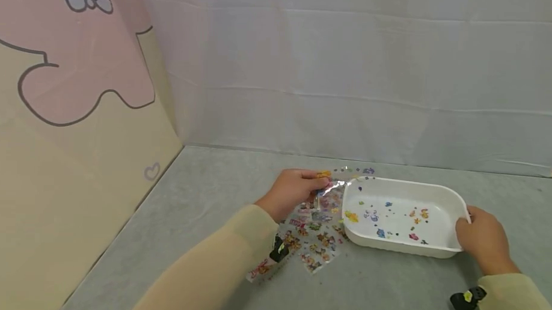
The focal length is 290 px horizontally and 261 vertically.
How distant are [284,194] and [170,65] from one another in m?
0.466

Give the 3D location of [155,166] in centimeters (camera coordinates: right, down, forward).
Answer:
(-29.7, 3.0, 75.2)

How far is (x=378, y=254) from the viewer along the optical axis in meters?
0.554

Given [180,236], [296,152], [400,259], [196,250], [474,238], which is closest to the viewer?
[196,250]

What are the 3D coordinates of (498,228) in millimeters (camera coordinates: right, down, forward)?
(387, 143, 470)

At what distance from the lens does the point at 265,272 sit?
558 millimetres

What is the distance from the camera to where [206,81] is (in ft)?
2.234

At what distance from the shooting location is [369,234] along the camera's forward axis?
58.4 cm

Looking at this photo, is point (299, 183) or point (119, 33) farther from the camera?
point (119, 33)

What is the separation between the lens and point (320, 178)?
0.533 metres

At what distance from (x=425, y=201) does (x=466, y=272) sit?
0.170m

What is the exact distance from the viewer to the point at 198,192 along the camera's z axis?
2.373ft

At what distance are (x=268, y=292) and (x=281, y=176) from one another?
231 millimetres

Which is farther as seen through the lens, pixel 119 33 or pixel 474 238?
pixel 119 33

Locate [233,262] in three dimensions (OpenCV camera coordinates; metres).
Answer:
(-0.057, 0.161, 0.409)

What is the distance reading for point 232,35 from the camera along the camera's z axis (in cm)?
58.0

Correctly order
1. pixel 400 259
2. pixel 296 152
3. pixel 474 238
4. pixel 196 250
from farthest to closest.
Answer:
1. pixel 296 152
2. pixel 400 259
3. pixel 474 238
4. pixel 196 250

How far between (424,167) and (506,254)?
31.2 cm

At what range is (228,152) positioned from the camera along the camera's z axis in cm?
82.0

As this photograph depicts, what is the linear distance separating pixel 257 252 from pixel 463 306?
13.27 inches

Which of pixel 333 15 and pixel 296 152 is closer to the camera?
pixel 333 15

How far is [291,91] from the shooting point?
63.0cm

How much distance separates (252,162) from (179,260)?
40.4cm
